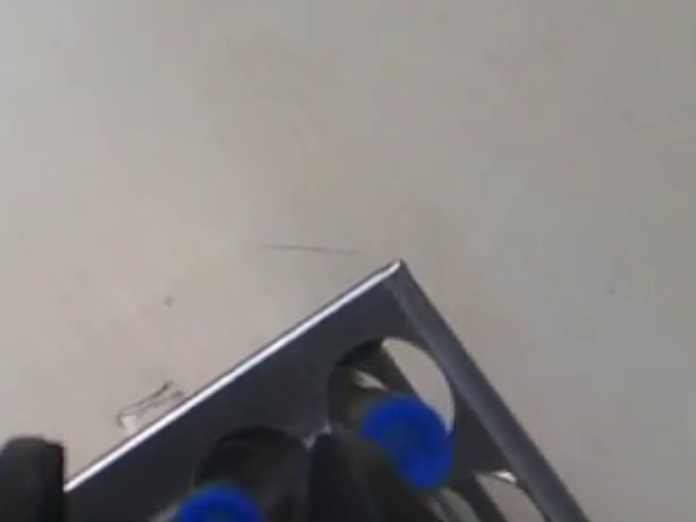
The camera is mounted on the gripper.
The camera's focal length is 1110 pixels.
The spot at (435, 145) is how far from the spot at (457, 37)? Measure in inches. 1.2 in
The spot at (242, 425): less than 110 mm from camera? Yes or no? no
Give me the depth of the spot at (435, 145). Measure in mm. 291 mm
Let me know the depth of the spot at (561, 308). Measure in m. 0.285 m
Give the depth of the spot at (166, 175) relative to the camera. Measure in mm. 278 mm
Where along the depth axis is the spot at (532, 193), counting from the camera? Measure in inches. 11.5 in
